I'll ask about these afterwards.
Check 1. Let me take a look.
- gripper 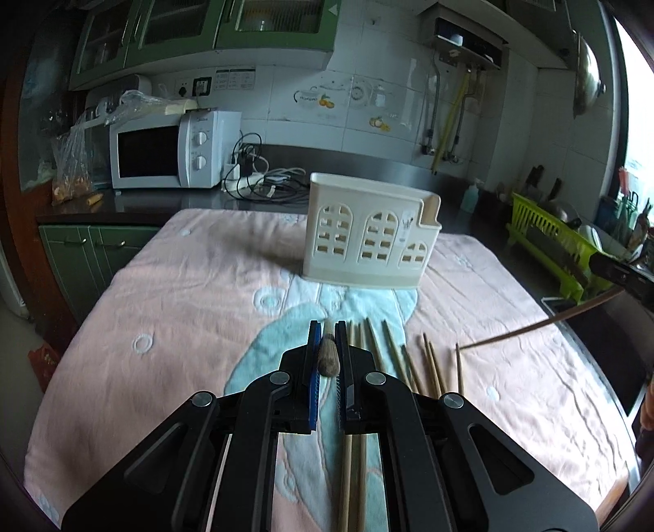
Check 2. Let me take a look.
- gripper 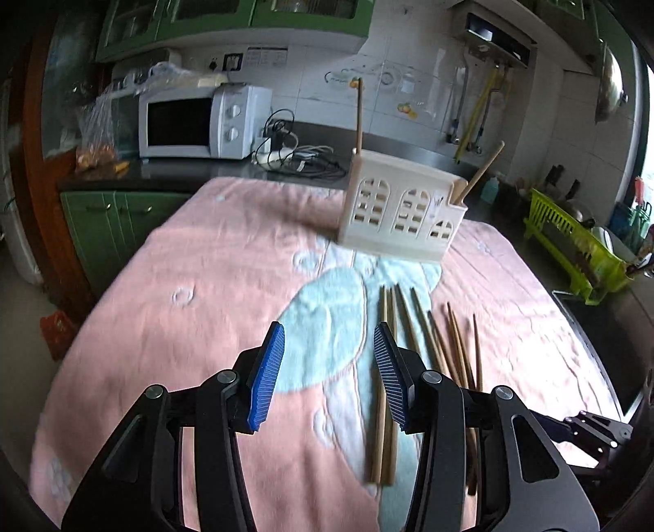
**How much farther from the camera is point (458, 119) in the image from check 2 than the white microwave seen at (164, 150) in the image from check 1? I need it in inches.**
12.3 inches

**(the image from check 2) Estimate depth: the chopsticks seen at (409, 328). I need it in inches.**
10.9 inches

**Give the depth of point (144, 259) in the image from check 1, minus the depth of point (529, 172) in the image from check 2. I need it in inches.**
-21.9 inches

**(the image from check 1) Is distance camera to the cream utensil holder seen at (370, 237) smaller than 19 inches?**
Yes

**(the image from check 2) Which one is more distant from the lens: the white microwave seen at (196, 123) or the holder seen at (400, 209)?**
The white microwave

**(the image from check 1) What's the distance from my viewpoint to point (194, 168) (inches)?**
25.3 inches

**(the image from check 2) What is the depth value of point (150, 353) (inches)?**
7.2 inches

